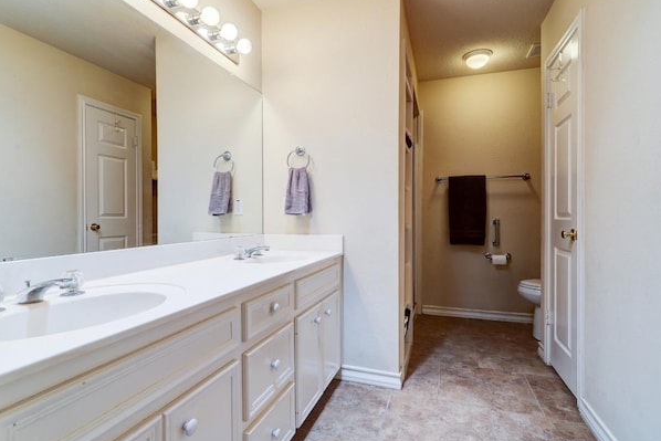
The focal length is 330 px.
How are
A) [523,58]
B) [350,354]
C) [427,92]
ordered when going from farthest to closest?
[427,92] → [523,58] → [350,354]

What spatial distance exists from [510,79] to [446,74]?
0.58 meters

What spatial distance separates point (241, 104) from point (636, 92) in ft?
6.20

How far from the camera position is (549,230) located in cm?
212

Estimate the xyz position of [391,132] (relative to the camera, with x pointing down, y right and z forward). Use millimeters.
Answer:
(-507, 352, 1888)

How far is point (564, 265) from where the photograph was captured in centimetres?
190

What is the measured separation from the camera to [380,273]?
194cm

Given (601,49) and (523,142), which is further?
(523,142)

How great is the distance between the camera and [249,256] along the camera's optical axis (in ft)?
5.81

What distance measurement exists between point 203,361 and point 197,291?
7.9 inches

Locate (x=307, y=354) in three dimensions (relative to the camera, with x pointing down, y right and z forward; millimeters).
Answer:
(619, -105, 1518)

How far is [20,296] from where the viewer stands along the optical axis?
855 mm

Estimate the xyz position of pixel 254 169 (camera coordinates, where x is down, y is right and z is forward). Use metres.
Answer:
(-0.33, -0.49, 2.12)

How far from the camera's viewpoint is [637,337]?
1208 millimetres

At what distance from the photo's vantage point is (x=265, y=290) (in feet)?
3.88

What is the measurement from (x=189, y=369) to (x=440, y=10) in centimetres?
250

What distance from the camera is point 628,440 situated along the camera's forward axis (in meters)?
1.26

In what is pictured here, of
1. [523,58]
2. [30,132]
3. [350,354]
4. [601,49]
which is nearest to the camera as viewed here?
[30,132]

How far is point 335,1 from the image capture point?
6.57ft

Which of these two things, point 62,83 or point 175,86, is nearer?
point 62,83

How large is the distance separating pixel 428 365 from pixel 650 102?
182 centimetres

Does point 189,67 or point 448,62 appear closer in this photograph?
point 189,67

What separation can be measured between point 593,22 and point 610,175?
75cm
